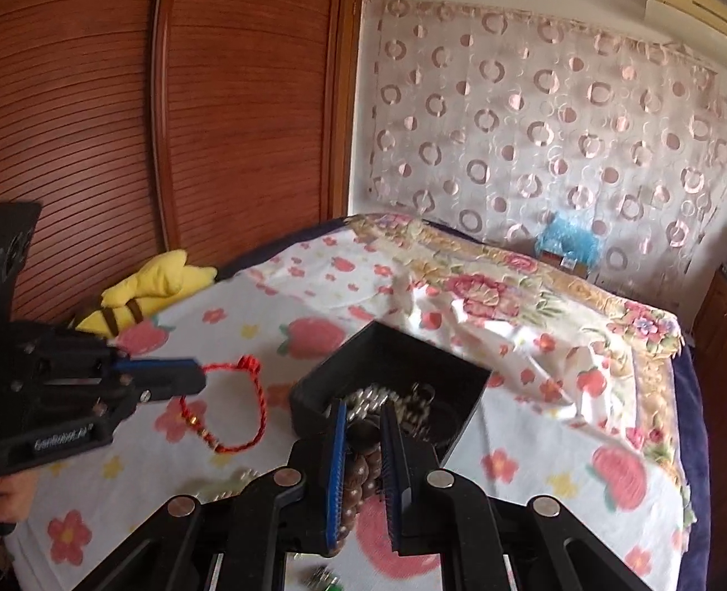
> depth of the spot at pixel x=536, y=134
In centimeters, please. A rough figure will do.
Roughly 161cm.
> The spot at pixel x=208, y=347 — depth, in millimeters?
The depth is 375mm.
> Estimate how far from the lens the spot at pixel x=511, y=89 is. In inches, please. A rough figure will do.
It's roughly 61in from the lens.
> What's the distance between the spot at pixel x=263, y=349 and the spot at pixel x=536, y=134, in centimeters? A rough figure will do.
Roughly 191cm.
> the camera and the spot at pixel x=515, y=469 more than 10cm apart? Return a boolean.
True
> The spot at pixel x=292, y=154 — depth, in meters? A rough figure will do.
It's roughly 1.16m from the lens.
